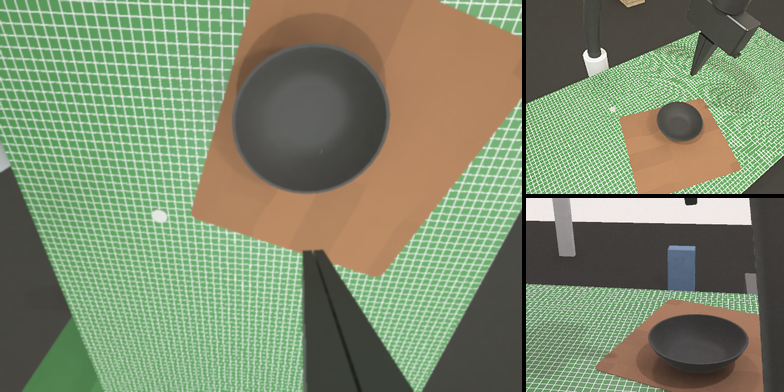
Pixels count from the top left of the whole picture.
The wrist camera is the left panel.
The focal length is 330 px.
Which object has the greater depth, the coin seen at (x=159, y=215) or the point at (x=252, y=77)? The coin seen at (x=159, y=215)
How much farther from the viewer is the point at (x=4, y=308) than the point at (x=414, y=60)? 1.756 m
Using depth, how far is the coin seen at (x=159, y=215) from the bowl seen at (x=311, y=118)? 0.225 m
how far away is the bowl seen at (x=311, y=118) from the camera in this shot 0.337 m
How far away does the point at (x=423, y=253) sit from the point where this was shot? 0.424 m
